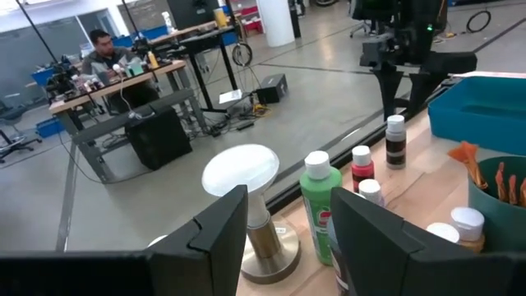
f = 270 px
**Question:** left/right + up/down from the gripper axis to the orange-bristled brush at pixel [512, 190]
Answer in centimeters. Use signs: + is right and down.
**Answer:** (20.4, 5.5)

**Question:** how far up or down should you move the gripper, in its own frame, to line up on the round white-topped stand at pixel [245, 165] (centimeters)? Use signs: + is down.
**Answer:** 6.8

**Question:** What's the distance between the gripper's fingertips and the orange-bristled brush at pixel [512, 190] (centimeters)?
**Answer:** 23.7

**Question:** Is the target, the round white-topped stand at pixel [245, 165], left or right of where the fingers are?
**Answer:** left

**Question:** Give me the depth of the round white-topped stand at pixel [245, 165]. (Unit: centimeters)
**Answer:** 31.3

